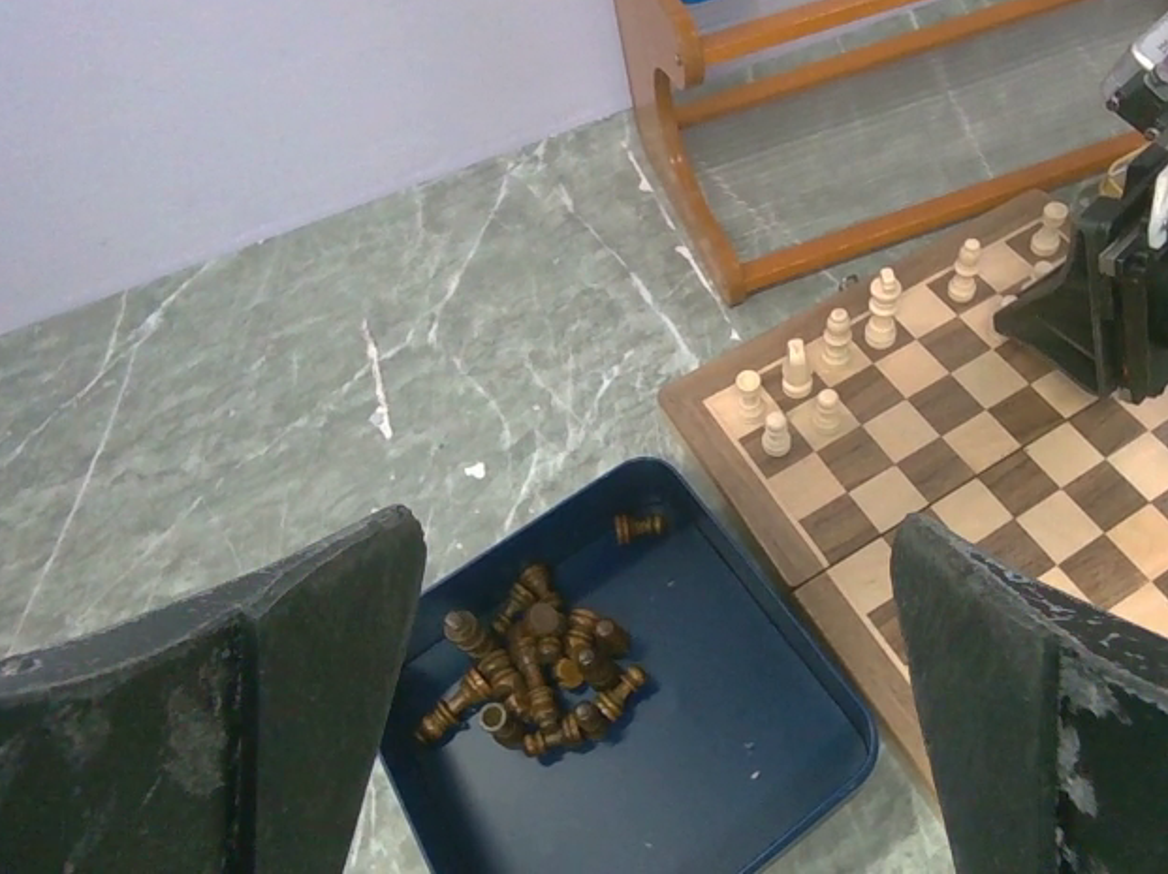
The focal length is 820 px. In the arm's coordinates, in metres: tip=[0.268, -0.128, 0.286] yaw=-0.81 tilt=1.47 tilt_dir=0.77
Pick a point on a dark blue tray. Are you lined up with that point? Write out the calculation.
Dark blue tray: pixel (747, 733)
Spot straight below the gripper: (730, 789)
Error right in the image ≈ 0.009 m
Error up in the image ≈ 0.025 m
Image right, in the arm's axes = (cos(yaw), sin(yaw)) = (cos(-0.81), sin(-0.81)) = (0.689, -0.724)
Image up, in the arm's axes = (-sin(yaw), cos(yaw)) = (0.724, 0.689)
Move = error right × image right + error up × image up = 0.009 × (0.689, -0.724) + 0.025 × (0.724, 0.689) = (0.024, 0.011) m
New position = tip + move = (0.268, -0.128) + (0.024, 0.011) = (0.292, -0.117) m
Distance to move = √(0.024² + 0.011²) = 0.026 m
Lined up (within 0.02 m)? 0.026 ≥ 0.02, so no
